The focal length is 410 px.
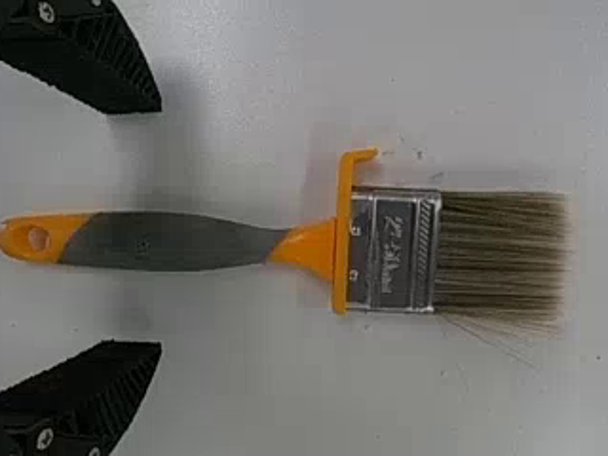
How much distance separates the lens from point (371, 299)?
16.2cm

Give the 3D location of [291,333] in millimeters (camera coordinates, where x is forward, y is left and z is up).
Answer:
(177, 5, -45)

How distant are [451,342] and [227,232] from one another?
0.345ft

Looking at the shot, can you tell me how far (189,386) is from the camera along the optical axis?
181 millimetres

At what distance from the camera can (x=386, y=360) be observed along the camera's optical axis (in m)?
0.176

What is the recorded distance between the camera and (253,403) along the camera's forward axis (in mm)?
181

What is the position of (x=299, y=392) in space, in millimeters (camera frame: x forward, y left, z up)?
(179, 2, -72)

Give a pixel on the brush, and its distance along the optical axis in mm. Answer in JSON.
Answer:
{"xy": [187, 240], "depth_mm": 162}

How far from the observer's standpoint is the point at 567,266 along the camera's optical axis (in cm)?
17.0

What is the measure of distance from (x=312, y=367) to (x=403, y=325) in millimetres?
43

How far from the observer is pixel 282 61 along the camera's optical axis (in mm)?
167

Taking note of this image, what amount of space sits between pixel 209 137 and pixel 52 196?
0.237 ft

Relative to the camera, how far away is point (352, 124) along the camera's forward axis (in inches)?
6.62

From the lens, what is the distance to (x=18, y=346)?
7.19 inches

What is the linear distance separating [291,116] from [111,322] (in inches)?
4.61
